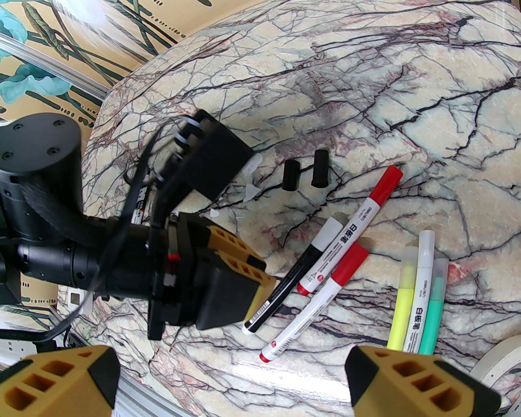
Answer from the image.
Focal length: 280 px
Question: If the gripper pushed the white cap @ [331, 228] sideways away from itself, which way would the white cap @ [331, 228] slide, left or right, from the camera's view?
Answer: Right.

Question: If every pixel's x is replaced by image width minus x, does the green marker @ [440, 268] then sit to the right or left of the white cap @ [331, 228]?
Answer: Left.

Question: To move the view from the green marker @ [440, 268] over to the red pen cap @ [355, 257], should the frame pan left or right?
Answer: Left.

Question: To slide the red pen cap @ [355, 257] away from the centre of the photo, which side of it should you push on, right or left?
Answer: Left.

